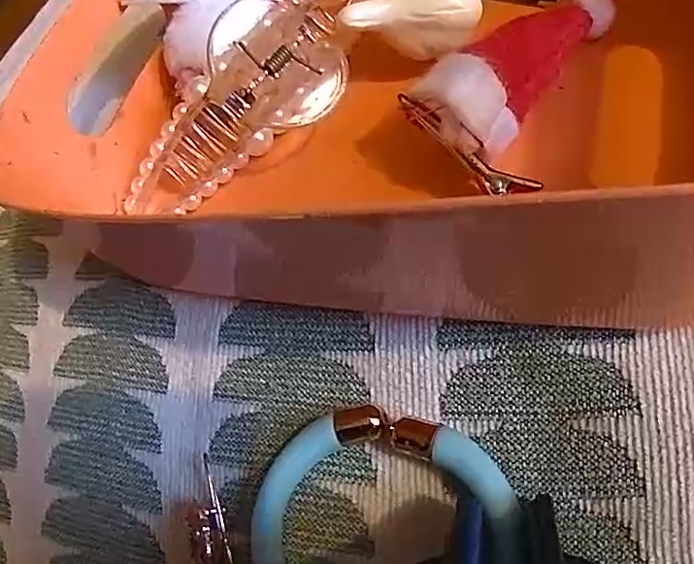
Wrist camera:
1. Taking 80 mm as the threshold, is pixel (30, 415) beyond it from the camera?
Yes
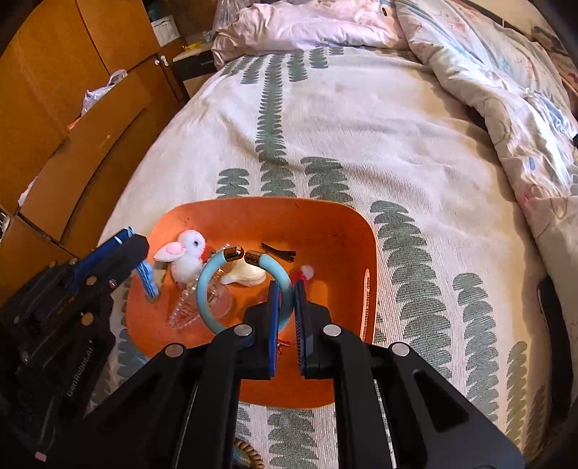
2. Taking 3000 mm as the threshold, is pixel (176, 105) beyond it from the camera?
No
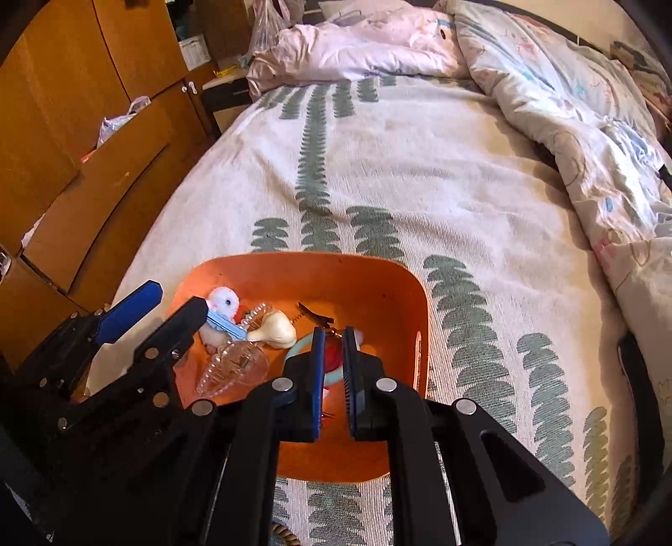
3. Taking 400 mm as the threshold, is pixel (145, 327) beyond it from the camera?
No
